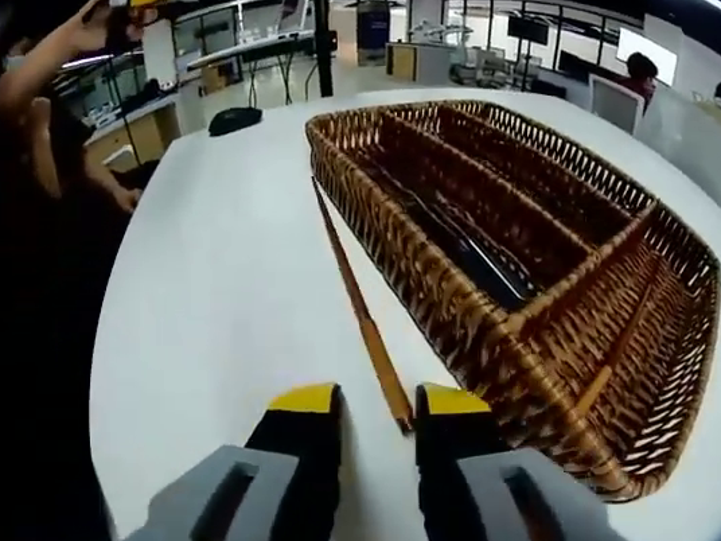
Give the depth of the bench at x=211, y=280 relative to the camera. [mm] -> 180 mm, roughly.
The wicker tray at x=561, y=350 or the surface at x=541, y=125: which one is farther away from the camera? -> the surface at x=541, y=125
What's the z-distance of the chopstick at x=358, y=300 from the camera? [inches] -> That's 6.4 in.
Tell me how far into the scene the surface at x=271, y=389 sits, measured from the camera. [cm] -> Depth: 12.8 cm.
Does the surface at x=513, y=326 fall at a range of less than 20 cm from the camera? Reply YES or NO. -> YES
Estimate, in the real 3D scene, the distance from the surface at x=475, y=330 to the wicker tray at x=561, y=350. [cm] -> It's about 7.3 cm.
